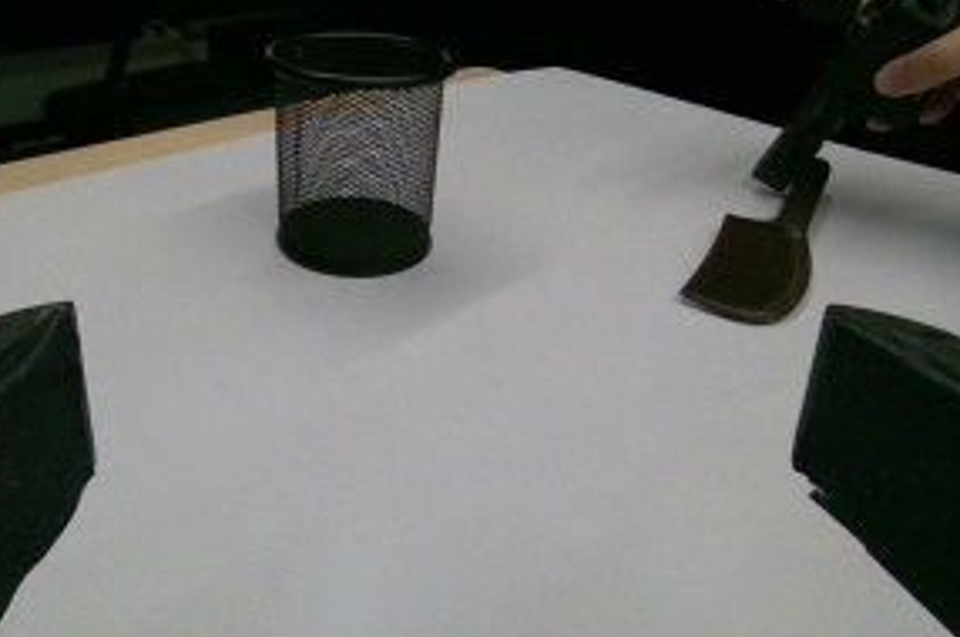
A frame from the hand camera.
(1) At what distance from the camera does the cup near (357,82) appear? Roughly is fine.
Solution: 12 in
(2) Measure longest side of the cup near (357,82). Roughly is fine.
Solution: 5 in
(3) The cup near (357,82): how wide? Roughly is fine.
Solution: 3 in
